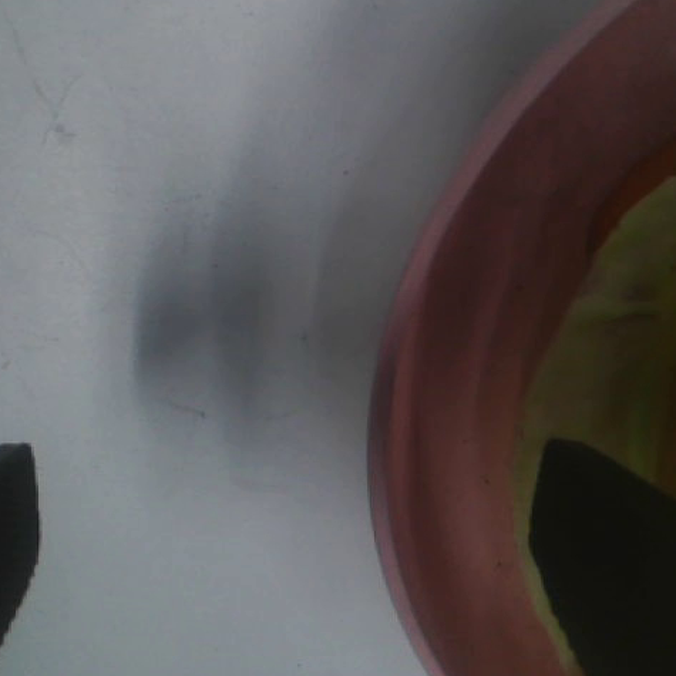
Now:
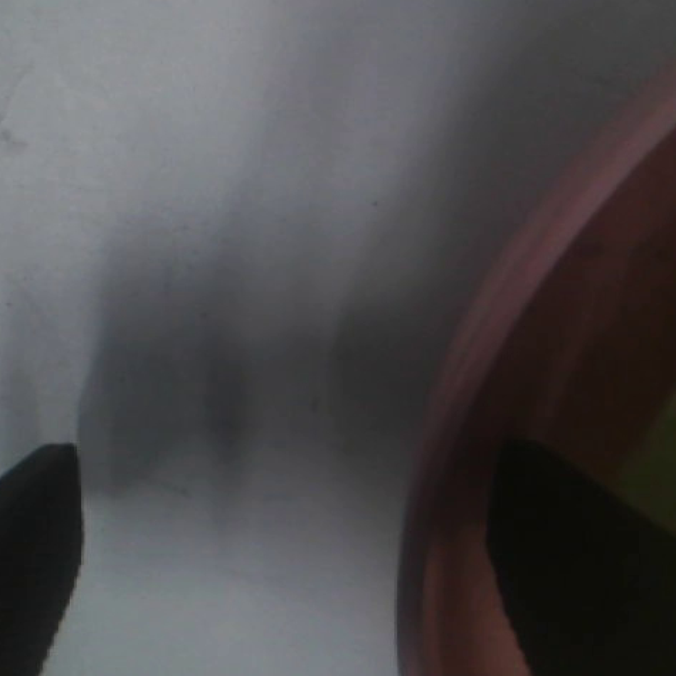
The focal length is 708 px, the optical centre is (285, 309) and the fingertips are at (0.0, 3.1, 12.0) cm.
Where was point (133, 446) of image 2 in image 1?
[159, 377]
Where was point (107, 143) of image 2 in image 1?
[138, 132]
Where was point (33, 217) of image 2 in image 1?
[81, 192]
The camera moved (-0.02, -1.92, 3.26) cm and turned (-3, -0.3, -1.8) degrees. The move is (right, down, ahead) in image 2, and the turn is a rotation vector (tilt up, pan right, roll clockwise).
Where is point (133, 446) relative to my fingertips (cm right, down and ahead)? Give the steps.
Match in image 1: (159, 377)
Lens distortion: small
Corrected for the turn = (159, 377) rotated by (3, 0.3, 1.8) degrees = (162, 336)
Shift in y = 336 − 446 = -110 px
Pixels from centre = 336 − 309 = 27 px
Depth = (focal length × move down − pixels from centre × move ahead) ÷ shift = (708 × (-1.92) − 27 × 3.26) ÷ (-110) = (-1359.36 − 88.02) ÷ (-110) = -1447.38 ÷ (-110) = 13.2 cm
Right of the camera = (x − centre x) × depth ÷ focal length = (133 − 285) × 13.2 ÷ 708 = -2.8 cm
Down from the camera = (y − centre y) × depth ÷ focal length = (446 − 309) × 13.2 ÷ 708 = 2.6 cm
From the fingertips = (right, down, depth) − fingertips = (-2.8, 2.6, 13.2) − (0.0, 3.1, 12.0) = (-2.8, -0.5, 1.2) cm
Would closing now pinch that exact spot? maybe
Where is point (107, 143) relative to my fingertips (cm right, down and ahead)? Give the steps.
Match in image 1: (138, 132)
Lens distortion: small
Corrected for the turn = (138, 132) rotated by (3, 0.3, 1.8) degrees = (146, 88)
Shift in y = 88 − 143 = -55 px
Pixels from centre = 88 − 309 = -221 px
Depth = (focal length × move down − pixels from centre × move ahead) ÷ shift = (708 × (-1.92) − (-221) × 3.26) ÷ (-55) = (-1359.36 − (-720.46)) ÷ (-55) = -638.9 ÷ (-55) = 11.6 cm
Right of the camera = (x − centre x) × depth ÷ focal length = (107 − 285) × 11.6 ÷ 708 = -2.9 cm
Down from the camera = (y − centre y) × depth ÷ focal length = (143 − 309) × 11.6 ÷ 708 = -2.7 cm
From the fingertips = (right, down, depth) − fingertips = (-2.9, -2.7, 11.6) − (0.0, 3.1, 12.0) = (-2.9, -5.8, -0.4) cm
Would closing now pinch that exact spot? no
